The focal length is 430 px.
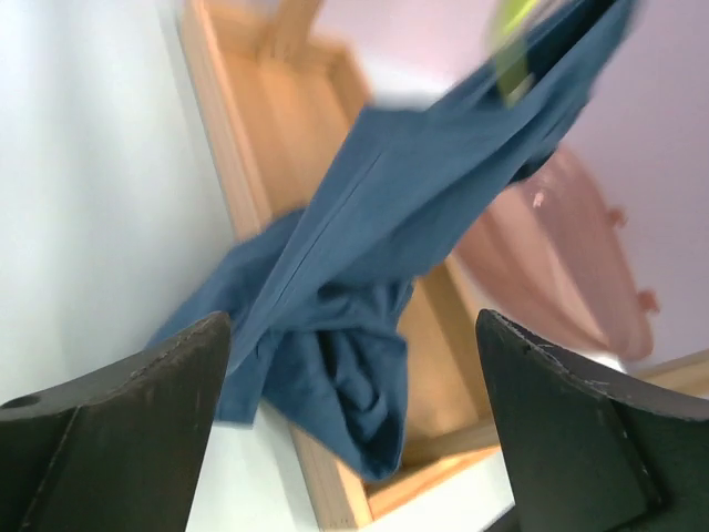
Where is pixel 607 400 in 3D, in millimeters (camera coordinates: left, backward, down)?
(-43, -74, 23)

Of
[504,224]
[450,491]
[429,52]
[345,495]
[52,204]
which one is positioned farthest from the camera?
[429,52]

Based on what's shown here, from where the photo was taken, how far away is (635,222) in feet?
2.48

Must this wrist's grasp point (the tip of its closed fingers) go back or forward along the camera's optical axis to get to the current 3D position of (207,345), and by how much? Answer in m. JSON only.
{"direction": "back", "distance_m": 0.022}

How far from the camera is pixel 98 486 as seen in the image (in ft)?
0.24

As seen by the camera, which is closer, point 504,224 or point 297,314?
point 297,314

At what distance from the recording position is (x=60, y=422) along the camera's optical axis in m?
0.06

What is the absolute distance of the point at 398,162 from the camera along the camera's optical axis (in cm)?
23.7

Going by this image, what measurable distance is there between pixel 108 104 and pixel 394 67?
0.55 metres

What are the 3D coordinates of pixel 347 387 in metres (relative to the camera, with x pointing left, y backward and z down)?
(0.009, -0.336, 0.091)

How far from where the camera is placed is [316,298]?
342 millimetres

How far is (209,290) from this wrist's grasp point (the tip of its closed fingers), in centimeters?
18.9

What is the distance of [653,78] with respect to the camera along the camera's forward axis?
721mm

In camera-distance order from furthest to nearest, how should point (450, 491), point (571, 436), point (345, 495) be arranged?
point (450, 491) → point (345, 495) → point (571, 436)

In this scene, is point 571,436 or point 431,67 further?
point 431,67

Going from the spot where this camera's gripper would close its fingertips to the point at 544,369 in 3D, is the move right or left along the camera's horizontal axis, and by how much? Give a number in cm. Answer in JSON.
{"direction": "right", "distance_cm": 4.4}

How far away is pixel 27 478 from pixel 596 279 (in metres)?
0.78

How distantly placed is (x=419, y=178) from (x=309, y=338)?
0.530 ft

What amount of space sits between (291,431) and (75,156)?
305 mm

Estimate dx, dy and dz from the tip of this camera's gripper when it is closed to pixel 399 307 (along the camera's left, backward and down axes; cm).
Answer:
(-4.0, -25.1, 1.8)

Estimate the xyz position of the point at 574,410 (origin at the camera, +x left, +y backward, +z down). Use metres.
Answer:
(-0.042, -0.084, 0.028)

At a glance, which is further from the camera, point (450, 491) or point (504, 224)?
point (504, 224)

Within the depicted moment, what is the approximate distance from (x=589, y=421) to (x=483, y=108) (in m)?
0.20

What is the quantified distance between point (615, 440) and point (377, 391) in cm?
27.9

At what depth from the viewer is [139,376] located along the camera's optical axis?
0.09 meters

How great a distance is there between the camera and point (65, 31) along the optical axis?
43.8 centimetres

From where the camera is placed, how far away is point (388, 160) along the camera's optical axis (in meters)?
0.23
